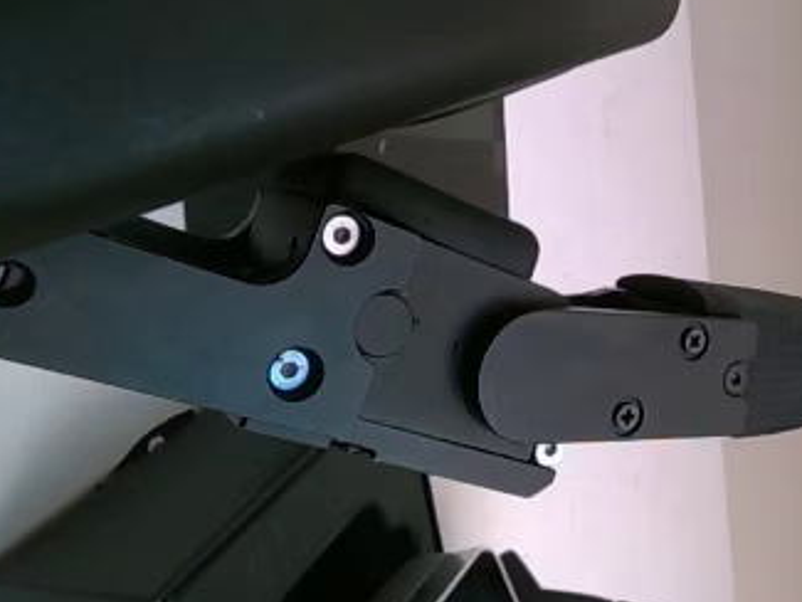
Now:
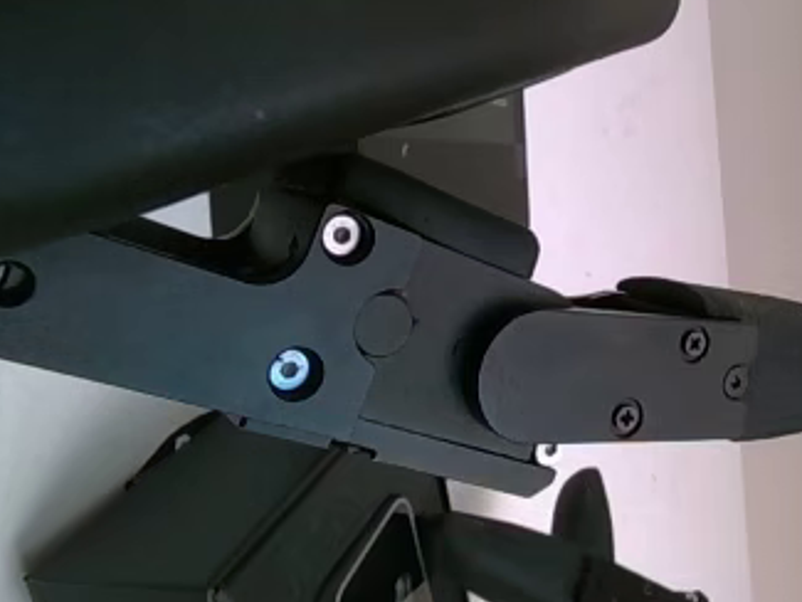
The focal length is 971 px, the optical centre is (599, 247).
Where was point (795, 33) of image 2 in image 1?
[777, 34]
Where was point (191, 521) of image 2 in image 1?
[160, 524]
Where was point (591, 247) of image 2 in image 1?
[569, 248]
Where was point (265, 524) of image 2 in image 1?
[235, 526]
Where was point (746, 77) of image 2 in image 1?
[728, 78]
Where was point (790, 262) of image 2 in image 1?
[772, 263]
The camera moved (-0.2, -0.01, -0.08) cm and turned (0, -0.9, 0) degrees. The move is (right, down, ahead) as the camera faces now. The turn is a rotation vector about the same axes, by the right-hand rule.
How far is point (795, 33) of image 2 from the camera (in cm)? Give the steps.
In image 1: (777, 34)
Lens distortion: small
Without the rotation = (777, 34) rotated by (0, 0.9, 0) degrees = (793, 33)
Shift in x = 793 - 795 = -2 px, too small to triangulate
Depth ~ 49.2 cm
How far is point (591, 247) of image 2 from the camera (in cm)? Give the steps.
In image 1: (569, 248)
Lens distortion: small
Without the rotation = (569, 248) rotated by (0, 0.9, 0) degrees = (584, 248)
Shift in x = 584 - 591 = -7 px, too small to triangulate
Depth ~ 37.7 cm
